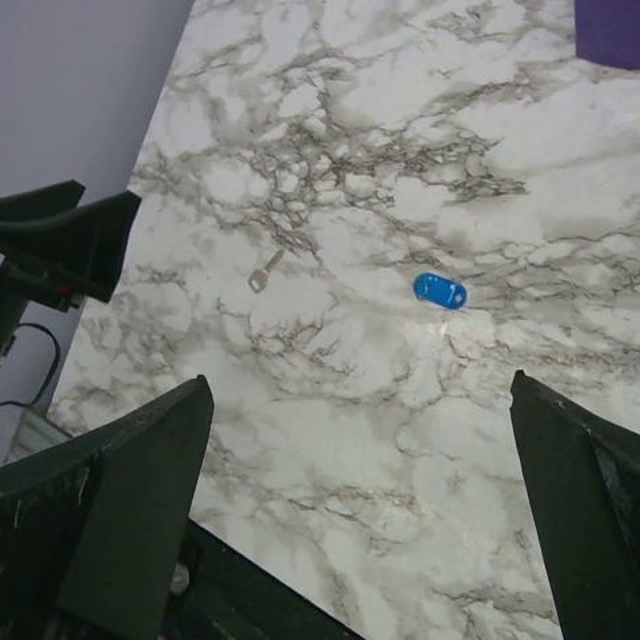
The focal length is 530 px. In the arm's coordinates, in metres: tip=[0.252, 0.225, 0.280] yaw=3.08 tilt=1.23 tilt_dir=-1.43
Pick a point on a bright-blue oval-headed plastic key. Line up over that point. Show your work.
Bright-blue oval-headed plastic key: pixel (432, 287)
Where the gripper would land: (556, 445)
Error right in the picture ≈ -0.085 m
Error up in the picture ≈ 0.132 m
Picture right, in the arm's axes = (cos(yaw), sin(yaw)) = (cos(3.08), sin(3.08)) = (-0.998, 0.062)
Picture up, in the arm's axes = (-sin(yaw), cos(yaw)) = (-0.062, -0.998)
Move = error right · picture right + error up · picture up = -0.085 · (-0.998, 0.062) + 0.132 · (-0.062, -0.998) = (0.077, -0.137) m
Target = tip + move = (0.252, 0.225) + (0.077, -0.137) = (0.329, 0.088) m
Length of the move = √(0.077² + (-0.137)²) = 0.157 m
Lined up already (within 0.02 m)? 0.157 ≥ 0.02, so no
